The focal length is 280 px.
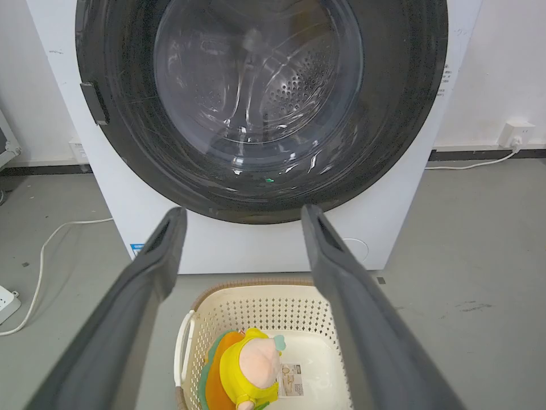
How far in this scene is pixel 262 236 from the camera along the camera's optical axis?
596 millimetres

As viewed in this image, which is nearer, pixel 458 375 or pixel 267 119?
pixel 267 119

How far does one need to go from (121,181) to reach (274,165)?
28.6cm

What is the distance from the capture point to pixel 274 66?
420mm

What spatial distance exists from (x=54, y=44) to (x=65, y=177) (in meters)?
0.945

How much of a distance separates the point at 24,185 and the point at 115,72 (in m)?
1.078

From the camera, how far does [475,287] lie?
0.695 metres

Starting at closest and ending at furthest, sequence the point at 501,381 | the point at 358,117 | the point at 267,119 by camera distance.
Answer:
the point at 358,117 < the point at 267,119 < the point at 501,381

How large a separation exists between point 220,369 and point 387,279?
0.458m

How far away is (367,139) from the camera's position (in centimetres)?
42.5

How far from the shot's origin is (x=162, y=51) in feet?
1.245

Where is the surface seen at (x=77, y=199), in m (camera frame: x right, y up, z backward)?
(-0.736, 0.019, -0.966)

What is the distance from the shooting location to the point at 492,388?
0.525 m

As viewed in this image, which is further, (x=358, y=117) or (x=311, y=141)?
(x=311, y=141)

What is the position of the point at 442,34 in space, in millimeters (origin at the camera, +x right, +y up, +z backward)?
(206, 208, -339)

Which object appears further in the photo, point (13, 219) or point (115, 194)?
point (13, 219)

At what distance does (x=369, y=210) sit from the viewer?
1.866 feet

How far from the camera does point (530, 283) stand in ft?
2.303

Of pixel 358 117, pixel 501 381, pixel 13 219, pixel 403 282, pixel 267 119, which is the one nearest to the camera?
pixel 358 117

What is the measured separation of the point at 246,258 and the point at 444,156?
3.047 feet

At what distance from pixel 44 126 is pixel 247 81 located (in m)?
1.000

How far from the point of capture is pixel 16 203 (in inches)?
37.68

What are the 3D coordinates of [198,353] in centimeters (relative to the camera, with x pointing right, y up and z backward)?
(-13.0, -25.7, -47.0)
